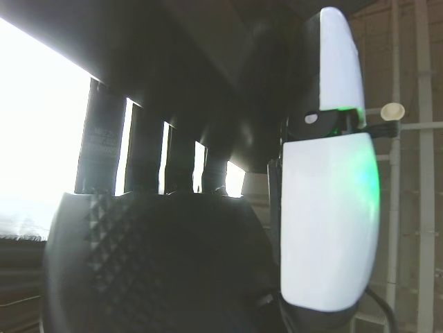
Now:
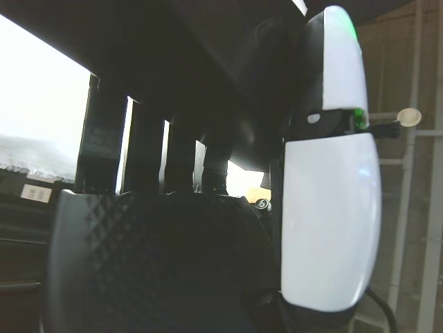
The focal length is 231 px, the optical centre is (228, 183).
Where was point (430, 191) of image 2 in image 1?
[420, 184]
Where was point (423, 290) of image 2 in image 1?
[420, 284]
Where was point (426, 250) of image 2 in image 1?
[420, 244]
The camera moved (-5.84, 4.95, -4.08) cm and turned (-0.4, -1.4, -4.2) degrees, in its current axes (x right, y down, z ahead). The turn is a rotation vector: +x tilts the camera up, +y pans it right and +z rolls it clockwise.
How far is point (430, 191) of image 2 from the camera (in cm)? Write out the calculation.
In image 1: (420, 184)
Lens distortion: too large to triangulate
Depth by eye ≈ 198.4 cm
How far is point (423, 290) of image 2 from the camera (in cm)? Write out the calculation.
In image 1: (420, 284)
Lens distortion: too large to triangulate
Depth by eye ≈ 186.4 cm
